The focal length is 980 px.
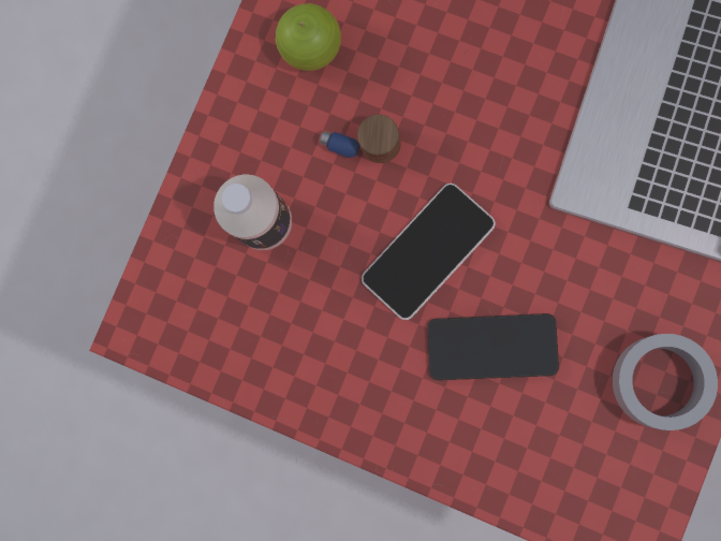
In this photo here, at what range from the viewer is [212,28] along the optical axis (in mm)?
1916

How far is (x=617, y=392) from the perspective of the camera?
1.081 meters

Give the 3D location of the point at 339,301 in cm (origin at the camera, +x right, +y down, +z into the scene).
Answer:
(-2.5, 3.6, 115.0)

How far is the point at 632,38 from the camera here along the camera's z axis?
1142 mm

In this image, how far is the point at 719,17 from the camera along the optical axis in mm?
1134

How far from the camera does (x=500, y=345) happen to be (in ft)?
3.666

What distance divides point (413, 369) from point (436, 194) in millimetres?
206

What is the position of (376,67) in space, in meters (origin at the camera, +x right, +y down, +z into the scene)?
(0.019, -0.245, 1.180)

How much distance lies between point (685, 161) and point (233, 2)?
3.573ft

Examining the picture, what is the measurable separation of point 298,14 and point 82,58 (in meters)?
0.949

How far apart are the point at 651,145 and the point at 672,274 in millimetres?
149

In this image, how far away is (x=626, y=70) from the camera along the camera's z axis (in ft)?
3.733

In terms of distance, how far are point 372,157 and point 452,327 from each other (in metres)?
0.218

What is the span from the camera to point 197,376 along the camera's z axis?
3.793 ft

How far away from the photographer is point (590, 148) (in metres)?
1.131

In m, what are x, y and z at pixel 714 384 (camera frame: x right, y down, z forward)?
(0.379, 0.123, 1.050)

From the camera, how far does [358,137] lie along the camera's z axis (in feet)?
3.694
